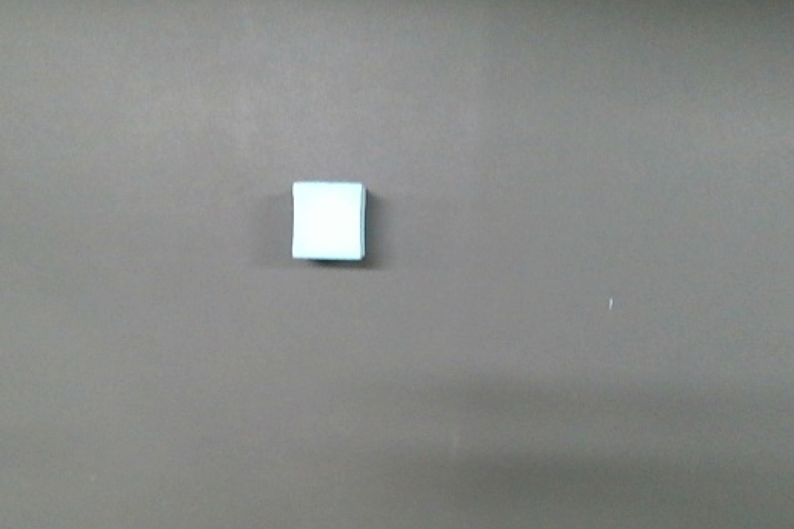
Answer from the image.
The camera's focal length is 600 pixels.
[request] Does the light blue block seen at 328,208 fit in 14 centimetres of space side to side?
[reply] yes
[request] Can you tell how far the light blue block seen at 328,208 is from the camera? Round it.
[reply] about 50 centimetres
